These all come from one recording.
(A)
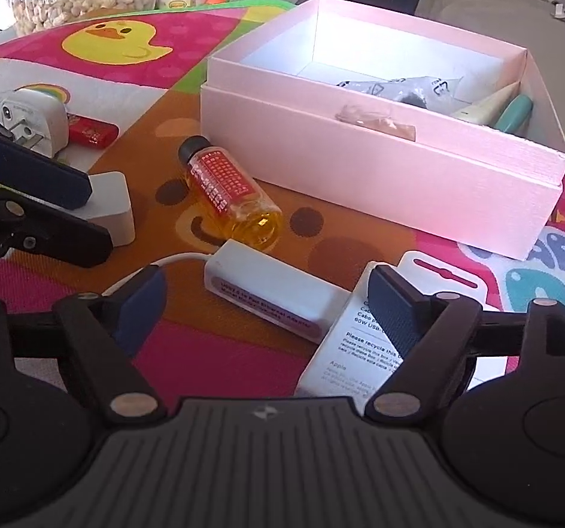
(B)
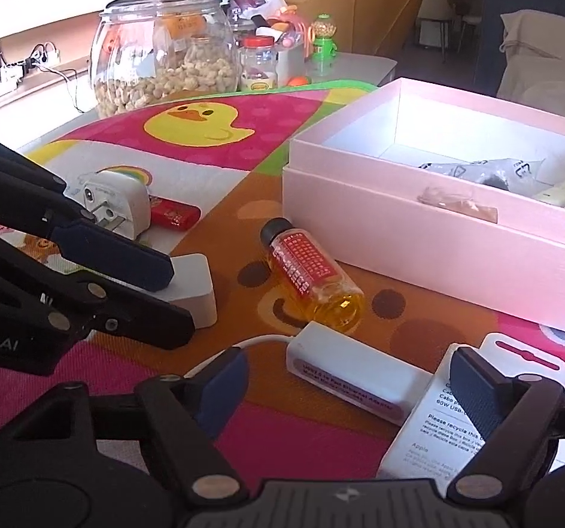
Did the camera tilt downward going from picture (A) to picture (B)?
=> no
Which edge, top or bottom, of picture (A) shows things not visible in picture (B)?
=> bottom
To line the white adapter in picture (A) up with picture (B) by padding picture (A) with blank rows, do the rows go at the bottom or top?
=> top
